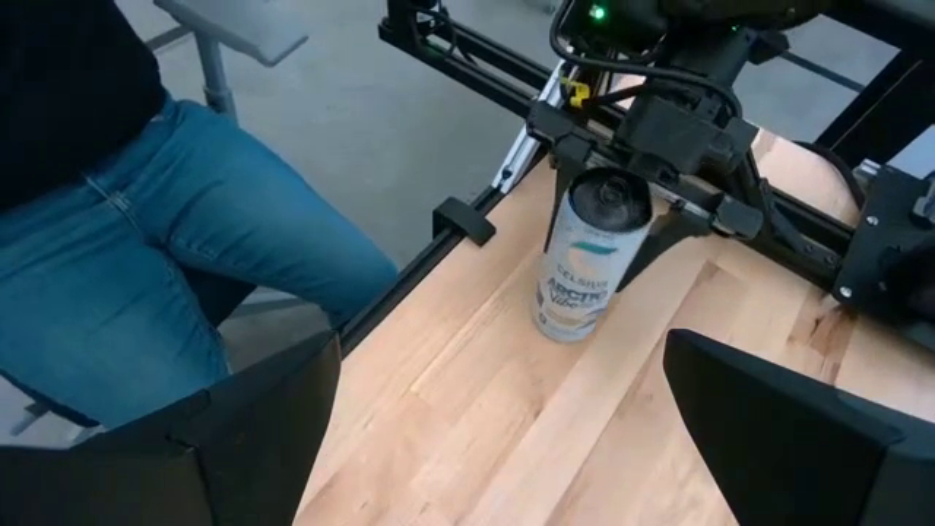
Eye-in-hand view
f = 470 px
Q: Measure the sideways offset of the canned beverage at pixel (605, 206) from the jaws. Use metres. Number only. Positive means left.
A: -0.076
